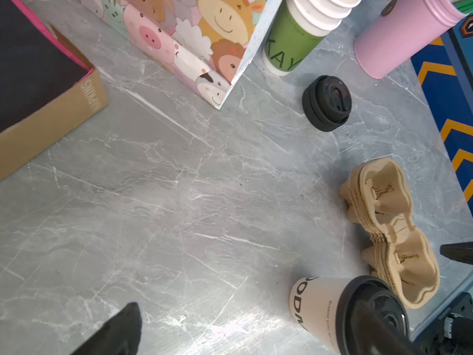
**In the left-right direction, how far is the napkin box at (23,134) from the fingers? Measure in meters.**
left: 0.203

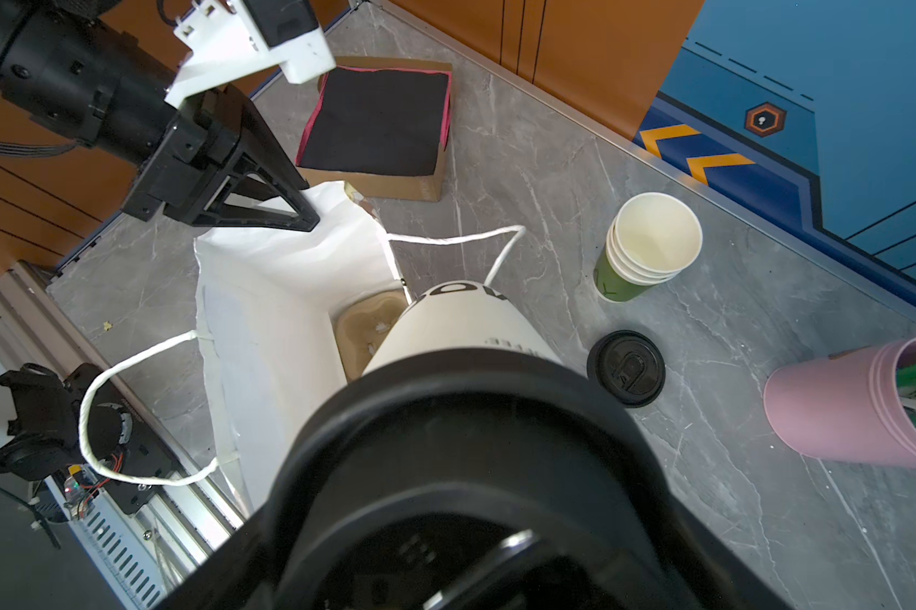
**In the left-right direction, how far is the spare lid from the fingers? Measure in meters.**
right: 0.182

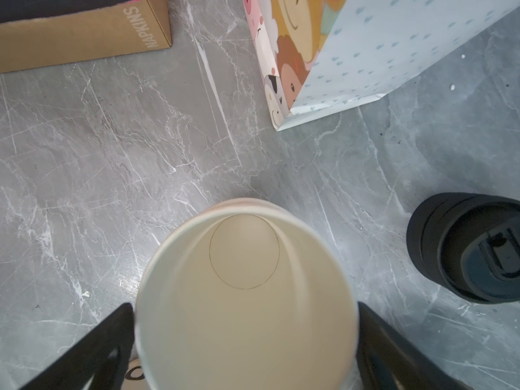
**In the left-right direction, how far is the black lids at (481,248) from the fingers? Measure in meters.**
right: 0.194

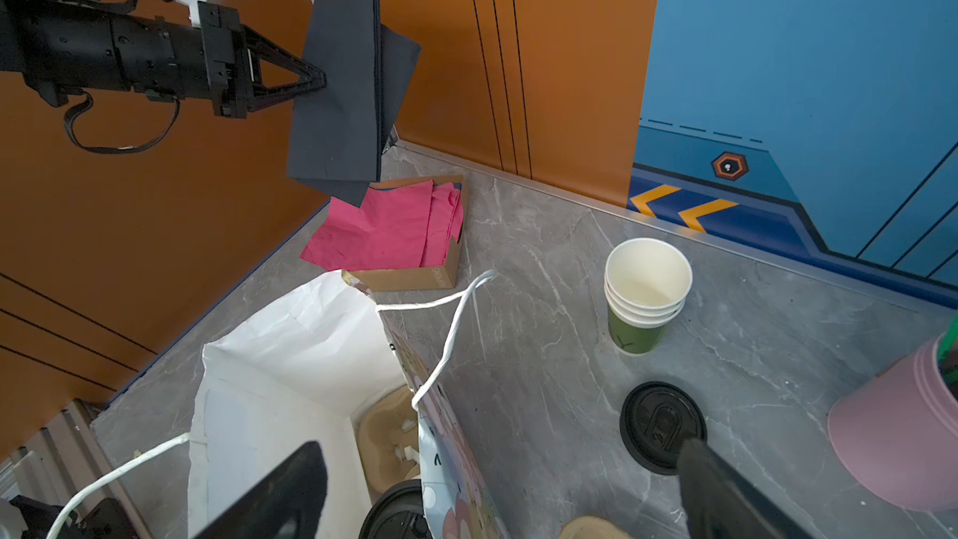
**In the left-right direction, how far is the loose black lid from the fingers? Measure in meters.**
right: 0.174

